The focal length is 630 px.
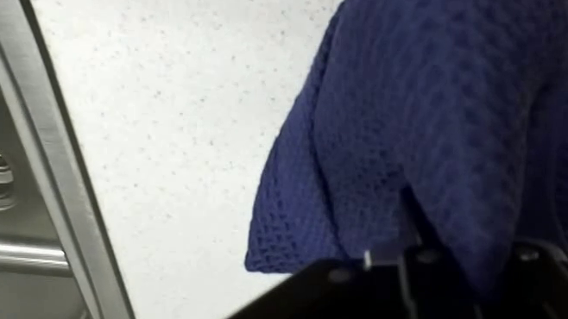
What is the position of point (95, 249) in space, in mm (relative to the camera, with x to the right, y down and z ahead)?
(-158, 76, 546)

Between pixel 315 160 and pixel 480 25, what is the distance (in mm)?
53

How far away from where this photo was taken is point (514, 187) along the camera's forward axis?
4.70 inches

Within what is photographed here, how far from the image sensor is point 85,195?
0.508 metres

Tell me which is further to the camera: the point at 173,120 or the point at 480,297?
the point at 173,120

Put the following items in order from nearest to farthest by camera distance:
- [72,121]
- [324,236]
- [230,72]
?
1. [324,236]
2. [230,72]
3. [72,121]

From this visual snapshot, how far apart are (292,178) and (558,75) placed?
0.226 feet

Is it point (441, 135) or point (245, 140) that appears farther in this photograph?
point (245, 140)

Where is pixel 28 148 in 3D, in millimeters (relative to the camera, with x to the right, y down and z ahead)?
(-193, -8, 494)

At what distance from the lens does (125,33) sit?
419mm

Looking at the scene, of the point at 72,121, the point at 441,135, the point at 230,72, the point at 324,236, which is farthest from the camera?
the point at 72,121

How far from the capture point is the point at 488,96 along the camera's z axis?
4.71 inches

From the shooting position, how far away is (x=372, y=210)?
14.9 centimetres

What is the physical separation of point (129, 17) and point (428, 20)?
1.052 feet

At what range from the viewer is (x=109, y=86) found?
0.447m

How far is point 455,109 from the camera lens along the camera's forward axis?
12.0cm

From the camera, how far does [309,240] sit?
0.164 metres

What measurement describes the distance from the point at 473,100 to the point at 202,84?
32.6 centimetres

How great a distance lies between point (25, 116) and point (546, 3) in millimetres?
424

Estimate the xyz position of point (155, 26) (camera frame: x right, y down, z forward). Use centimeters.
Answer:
(-8.1, -8.5, 41.2)

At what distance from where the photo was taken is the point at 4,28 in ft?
1.424

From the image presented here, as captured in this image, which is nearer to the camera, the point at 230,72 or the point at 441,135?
the point at 441,135

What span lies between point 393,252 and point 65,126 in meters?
0.386
